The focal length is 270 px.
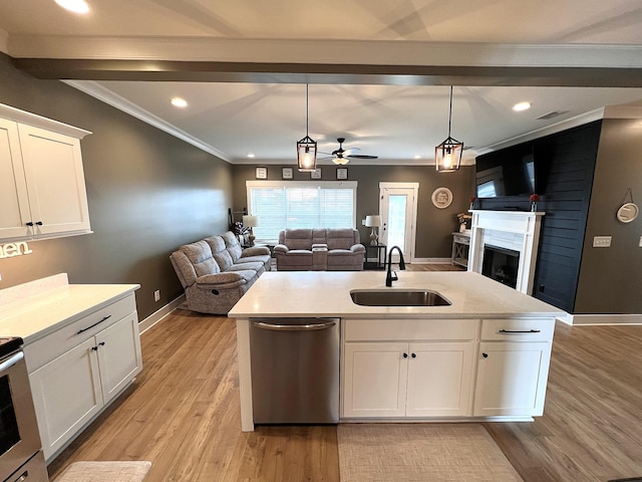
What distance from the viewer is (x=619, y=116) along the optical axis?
3.25 m

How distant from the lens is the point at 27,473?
4.40 ft

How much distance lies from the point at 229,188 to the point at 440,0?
19.9ft

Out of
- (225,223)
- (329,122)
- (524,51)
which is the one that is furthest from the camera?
(225,223)

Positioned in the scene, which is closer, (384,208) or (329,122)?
(329,122)

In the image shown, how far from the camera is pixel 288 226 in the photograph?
7336mm

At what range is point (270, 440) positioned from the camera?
72.1 inches

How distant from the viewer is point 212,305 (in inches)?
151

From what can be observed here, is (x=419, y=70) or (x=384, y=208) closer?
(x=419, y=70)

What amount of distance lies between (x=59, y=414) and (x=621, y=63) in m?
4.53

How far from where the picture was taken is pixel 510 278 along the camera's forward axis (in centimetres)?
500

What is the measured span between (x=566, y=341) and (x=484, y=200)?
3.29 m

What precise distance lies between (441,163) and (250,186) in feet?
18.2

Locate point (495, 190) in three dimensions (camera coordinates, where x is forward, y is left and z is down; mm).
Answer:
(5090, -3301, -961)

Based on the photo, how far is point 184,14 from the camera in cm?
173

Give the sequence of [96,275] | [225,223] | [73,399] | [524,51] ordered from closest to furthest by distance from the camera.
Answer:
1. [73,399]
2. [524,51]
3. [96,275]
4. [225,223]

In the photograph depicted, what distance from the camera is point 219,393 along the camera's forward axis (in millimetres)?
2297

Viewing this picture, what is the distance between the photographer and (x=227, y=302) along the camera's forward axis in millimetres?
3826

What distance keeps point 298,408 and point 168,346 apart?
6.34 ft

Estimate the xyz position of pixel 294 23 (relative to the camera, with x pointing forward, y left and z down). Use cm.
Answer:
(181, 18, -146)

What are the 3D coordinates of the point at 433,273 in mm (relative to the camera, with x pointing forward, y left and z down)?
(2648, -1114, 322)

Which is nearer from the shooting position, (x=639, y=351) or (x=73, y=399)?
(x=73, y=399)

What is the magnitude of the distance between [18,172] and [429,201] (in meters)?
7.30
